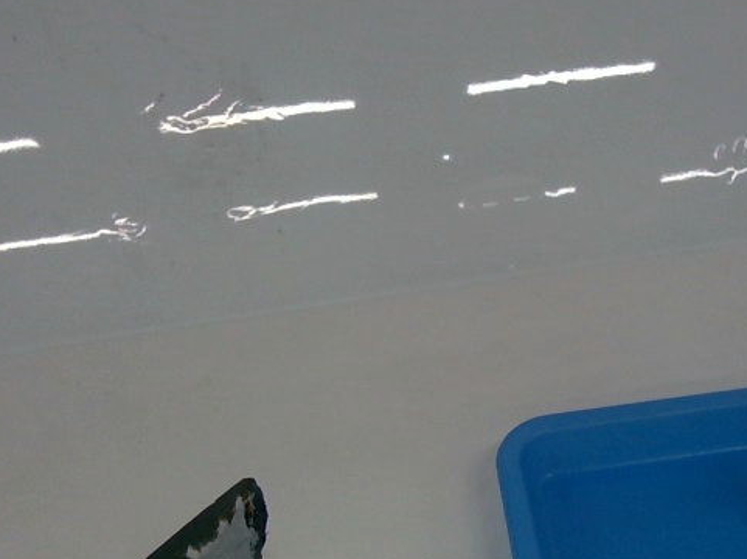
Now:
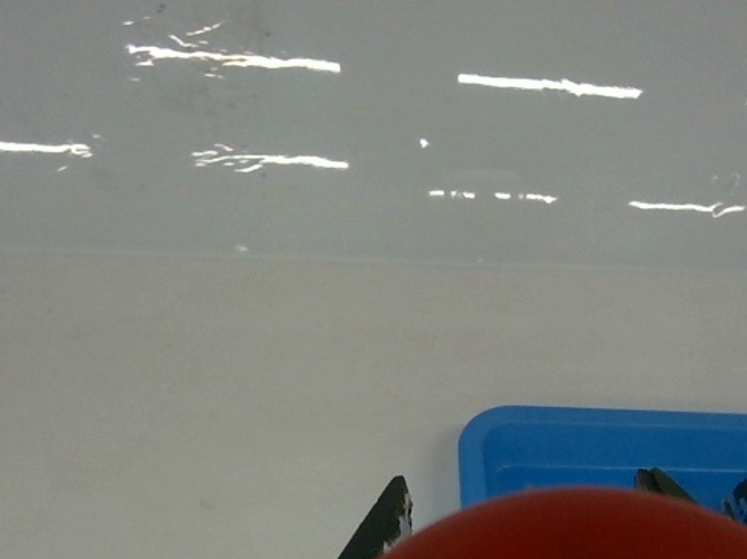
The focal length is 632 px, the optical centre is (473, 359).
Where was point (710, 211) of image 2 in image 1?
[728, 176]
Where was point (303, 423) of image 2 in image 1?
[349, 462]
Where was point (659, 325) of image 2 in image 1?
[691, 303]
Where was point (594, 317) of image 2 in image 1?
[622, 307]
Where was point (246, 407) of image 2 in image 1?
[294, 456]
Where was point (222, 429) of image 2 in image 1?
[275, 480]
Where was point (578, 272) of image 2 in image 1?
[602, 263]
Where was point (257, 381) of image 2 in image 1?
[301, 428]
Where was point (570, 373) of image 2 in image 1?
[604, 369]
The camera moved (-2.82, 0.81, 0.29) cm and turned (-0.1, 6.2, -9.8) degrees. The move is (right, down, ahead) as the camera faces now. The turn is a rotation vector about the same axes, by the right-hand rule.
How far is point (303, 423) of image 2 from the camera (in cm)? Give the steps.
Same point in image 1: (349, 462)
Lens distortion: small
Corrected for the turn = (349, 462) rotated by (0.1, -6.2, 9.8) degrees = (260, 435)
Disparity in x = 260 − 303 = -43 px
Pixels from centre = 260 − 473 = -213 px
Depth = (focal length × move right − pixels from centre × move ahead) ÷ disparity = (632 × (-2.82) − (-213) × 0.29) ÷ (-43) = (-1782.24 − (-61.77)) ÷ (-43) = -1720.47 ÷ (-43) = 40.0 cm
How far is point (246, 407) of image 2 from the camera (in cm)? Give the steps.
Same point in image 1: (294, 456)
Lens distortion: small
Corrected for the turn = (294, 456) rotated by (0.1, -6.2, 9.8) degrees = (203, 420)
Disparity in x = 203 − 246 = -43 px
Pixels from centre = 203 − 473 = -270 px
Depth = (focal length × move right − pixels from centre × move ahead) ÷ disparity = (632 × (-2.82) − (-270) × 0.29) ÷ (-43) = (-1782.24 − (-78.3)) ÷ (-43) = -1703.94 ÷ (-43) = 39.6 cm
